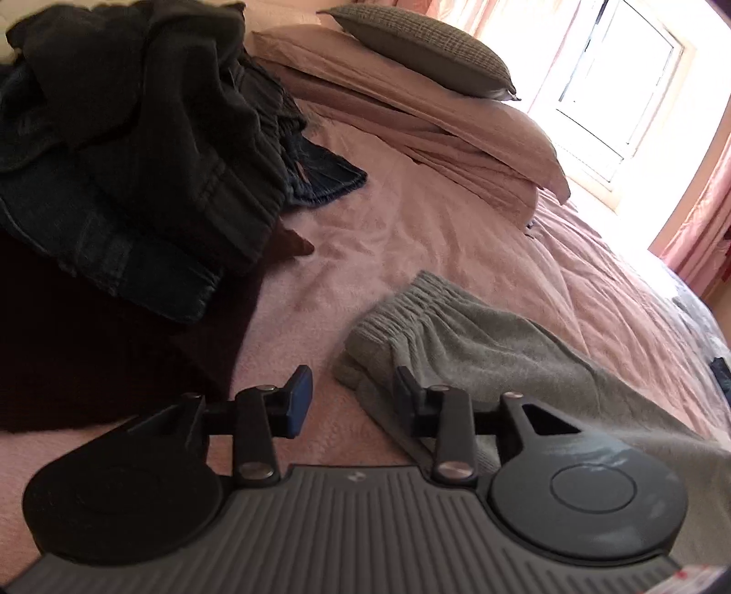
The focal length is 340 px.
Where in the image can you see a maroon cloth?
(91, 356)

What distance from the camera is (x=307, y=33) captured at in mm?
587

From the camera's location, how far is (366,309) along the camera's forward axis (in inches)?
10.16

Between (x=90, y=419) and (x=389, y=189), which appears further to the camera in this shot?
(x=389, y=189)

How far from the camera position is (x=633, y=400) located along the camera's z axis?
0.846 ft

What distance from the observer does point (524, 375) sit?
231 mm

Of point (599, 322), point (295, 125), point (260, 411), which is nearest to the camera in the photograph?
point (260, 411)

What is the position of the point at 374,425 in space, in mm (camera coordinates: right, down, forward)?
(10, 74, 183)

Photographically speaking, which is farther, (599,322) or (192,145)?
(599,322)

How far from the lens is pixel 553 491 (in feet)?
0.16

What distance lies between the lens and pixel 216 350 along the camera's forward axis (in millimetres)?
163

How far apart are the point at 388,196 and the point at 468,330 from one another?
240 mm

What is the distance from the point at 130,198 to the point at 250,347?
4.33 inches

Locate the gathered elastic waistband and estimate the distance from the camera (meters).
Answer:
[402,302], 0.246 meters

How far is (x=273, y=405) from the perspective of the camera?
9.8 cm

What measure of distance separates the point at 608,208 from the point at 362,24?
8.117 feet

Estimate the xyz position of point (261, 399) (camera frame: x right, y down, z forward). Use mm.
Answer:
(-27, 31, 93)

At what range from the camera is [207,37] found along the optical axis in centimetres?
11.9

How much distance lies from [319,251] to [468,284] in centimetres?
16.6
